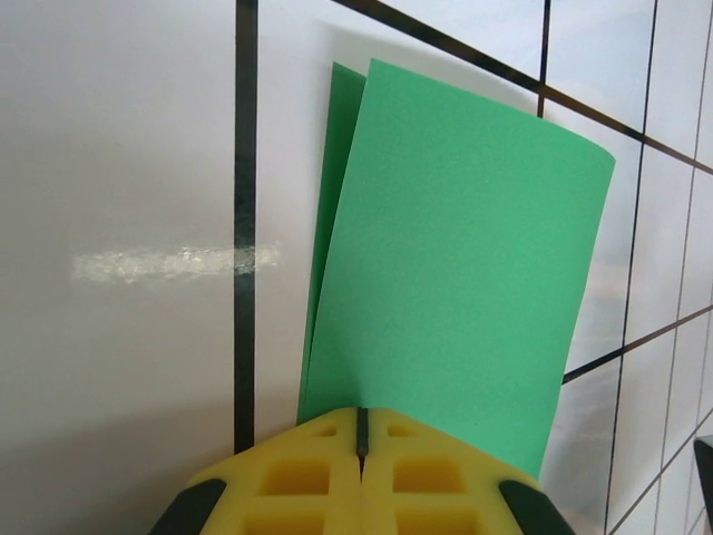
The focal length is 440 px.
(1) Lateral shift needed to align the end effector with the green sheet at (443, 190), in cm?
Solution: 1.9cm right
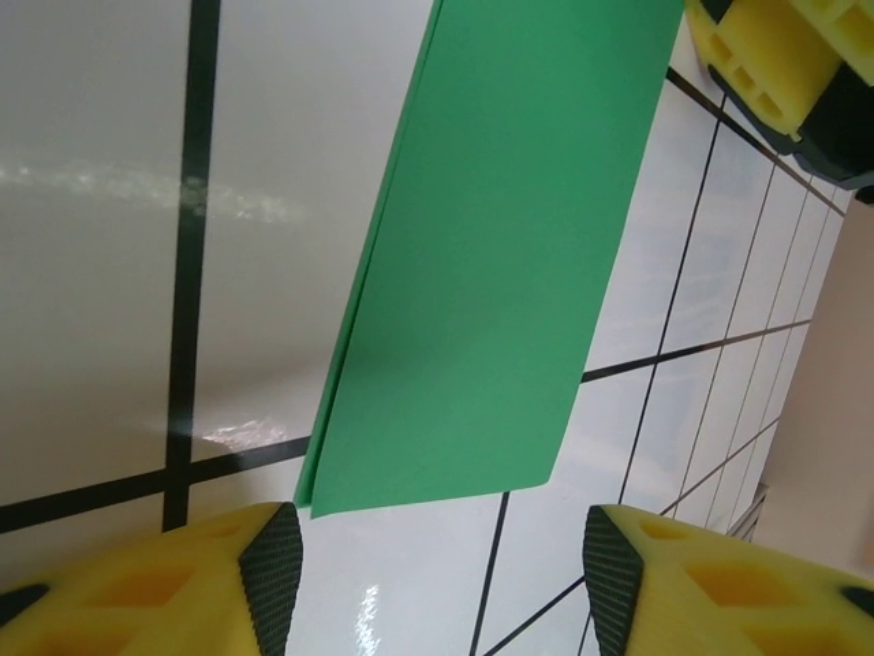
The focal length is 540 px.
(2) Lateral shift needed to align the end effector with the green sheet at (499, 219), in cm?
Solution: 1.3cm right
